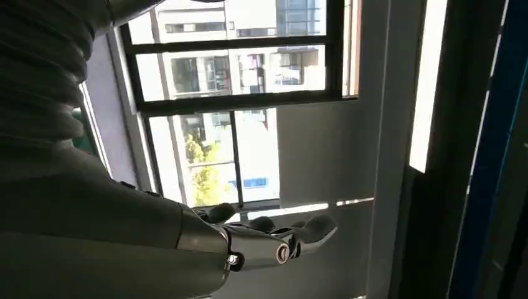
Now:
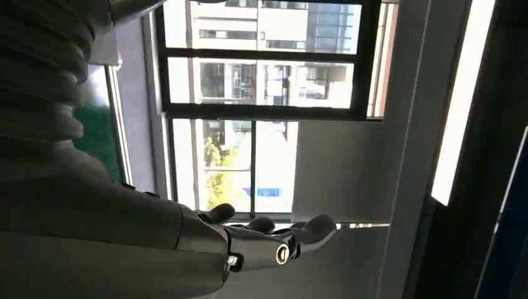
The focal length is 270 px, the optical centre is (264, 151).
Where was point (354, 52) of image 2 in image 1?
[324, 34]
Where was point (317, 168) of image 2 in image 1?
[300, 152]
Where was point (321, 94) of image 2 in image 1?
[297, 79]
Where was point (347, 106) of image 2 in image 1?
[323, 88]
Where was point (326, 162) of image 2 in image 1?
[308, 146]
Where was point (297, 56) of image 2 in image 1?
[269, 44]
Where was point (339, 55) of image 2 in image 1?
[310, 38]
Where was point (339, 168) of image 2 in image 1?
[320, 150]
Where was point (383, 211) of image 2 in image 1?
[366, 187]
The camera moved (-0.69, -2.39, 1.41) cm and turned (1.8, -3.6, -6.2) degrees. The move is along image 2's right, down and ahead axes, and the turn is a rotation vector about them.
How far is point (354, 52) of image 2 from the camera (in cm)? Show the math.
Match in image 1: (324, 34)
Lens distortion: small
Without the rotation = (324, 34) rotated by (-1.8, 3.6, 6.2) degrees = (353, 50)
Disparity in y = 50 − 52 = -2 px, too small to triangulate
Depth ≈ 258.4 cm
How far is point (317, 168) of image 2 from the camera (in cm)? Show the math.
Match in image 1: (300, 152)
Lens distortion: small
Without the rotation = (300, 152) rotated by (-1.8, 3.6, 6.2) degrees = (317, 165)
Disparity in y = 165 − 168 = -3 px, too small to triangulate
Depth ≈ 276.5 cm
